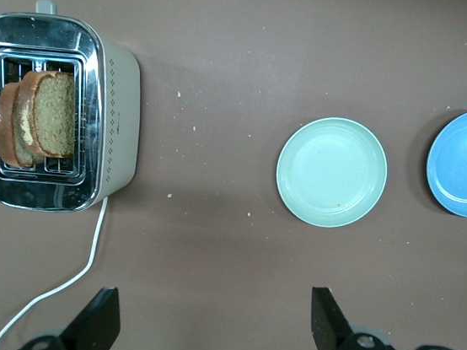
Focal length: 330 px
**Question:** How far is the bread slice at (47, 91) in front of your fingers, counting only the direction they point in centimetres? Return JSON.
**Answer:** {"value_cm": 23.0}

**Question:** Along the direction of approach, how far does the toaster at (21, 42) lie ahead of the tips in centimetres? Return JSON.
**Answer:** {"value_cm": 24.5}

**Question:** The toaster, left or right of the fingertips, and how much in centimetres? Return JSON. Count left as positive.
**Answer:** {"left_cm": 25.1}

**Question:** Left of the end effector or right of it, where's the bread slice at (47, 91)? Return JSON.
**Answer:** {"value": "left"}

